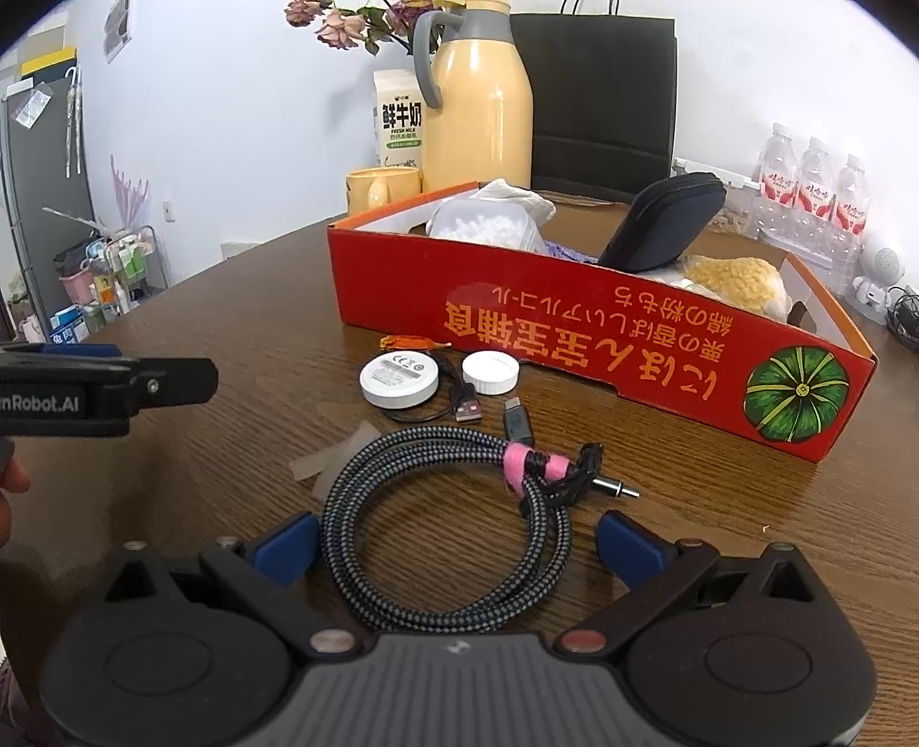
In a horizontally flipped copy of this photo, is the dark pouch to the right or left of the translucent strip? Left
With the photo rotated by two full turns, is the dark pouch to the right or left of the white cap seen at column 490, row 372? Right
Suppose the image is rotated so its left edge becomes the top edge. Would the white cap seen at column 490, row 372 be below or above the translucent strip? Below
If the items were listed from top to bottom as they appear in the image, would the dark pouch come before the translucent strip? Yes
